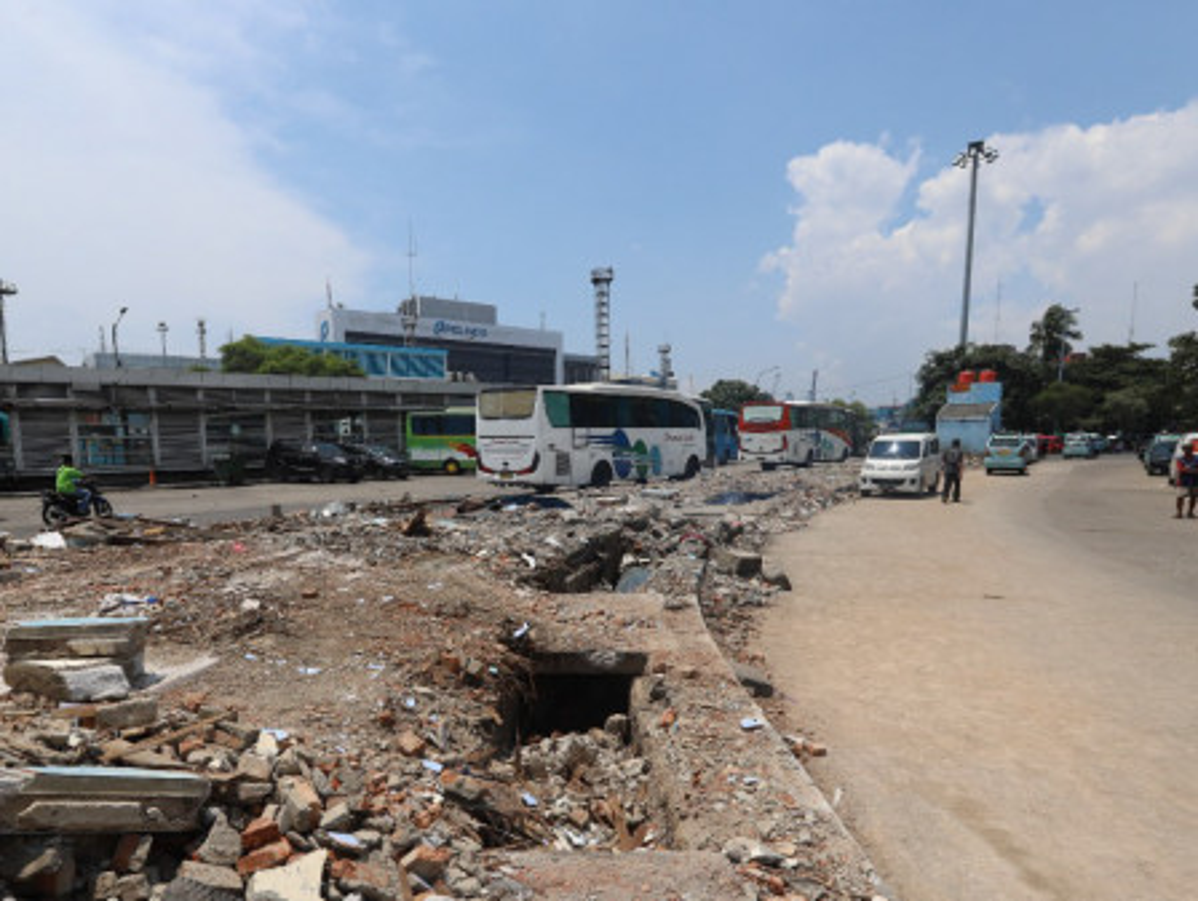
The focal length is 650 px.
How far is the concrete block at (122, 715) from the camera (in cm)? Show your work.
Endpoints: (94, 719), (158, 709)
True size ≈ 33.4 cm
Size in pixels = √((158 - 94)² + (719 - 709)²) = 65 px
Depth = focal length · true size / size in pixels = 650 · 33.4 / 65 = 334.0 cm
